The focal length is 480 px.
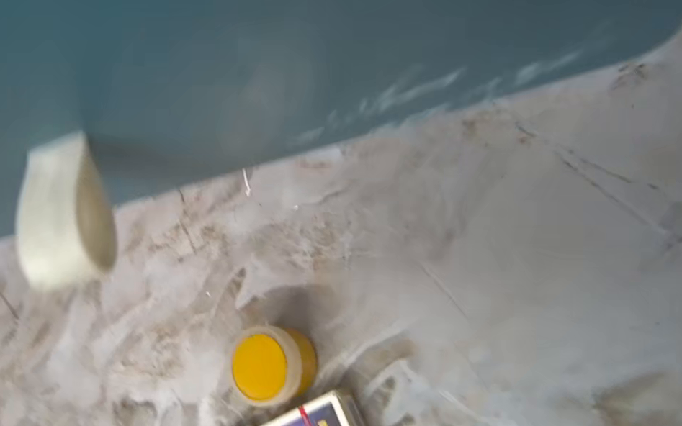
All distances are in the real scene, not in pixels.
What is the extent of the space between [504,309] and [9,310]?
0.325m

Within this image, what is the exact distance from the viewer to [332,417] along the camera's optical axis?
0.706ft

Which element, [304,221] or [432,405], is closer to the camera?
[432,405]

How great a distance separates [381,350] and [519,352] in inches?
2.26

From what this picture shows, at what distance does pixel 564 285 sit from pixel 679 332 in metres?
0.039

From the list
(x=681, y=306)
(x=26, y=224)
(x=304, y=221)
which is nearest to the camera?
(x=26, y=224)

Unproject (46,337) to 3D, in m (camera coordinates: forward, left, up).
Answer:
(0.298, 0.203, -0.080)

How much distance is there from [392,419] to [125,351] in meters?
0.163

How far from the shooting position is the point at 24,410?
293 millimetres

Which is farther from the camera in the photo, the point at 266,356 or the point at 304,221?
the point at 304,221

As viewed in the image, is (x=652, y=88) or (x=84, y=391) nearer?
(x=652, y=88)

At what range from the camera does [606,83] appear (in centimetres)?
22.9

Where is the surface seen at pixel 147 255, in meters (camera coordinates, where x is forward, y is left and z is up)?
(0.284, 0.121, -0.025)

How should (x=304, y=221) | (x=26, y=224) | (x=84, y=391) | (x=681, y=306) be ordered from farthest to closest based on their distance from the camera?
(x=84, y=391)
(x=304, y=221)
(x=681, y=306)
(x=26, y=224)

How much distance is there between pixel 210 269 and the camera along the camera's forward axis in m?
0.269

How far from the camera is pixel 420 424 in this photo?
0.222 m

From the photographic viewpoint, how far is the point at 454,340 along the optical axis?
0.740 feet

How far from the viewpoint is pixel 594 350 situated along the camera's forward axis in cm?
21.1

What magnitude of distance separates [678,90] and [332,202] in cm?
14.4

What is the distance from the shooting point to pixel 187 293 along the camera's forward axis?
27.1 cm

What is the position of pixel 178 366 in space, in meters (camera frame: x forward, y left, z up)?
(0.264, 0.095, -0.083)

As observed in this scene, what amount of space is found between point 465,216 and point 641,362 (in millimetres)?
82

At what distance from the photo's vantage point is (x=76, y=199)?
0.224 feet
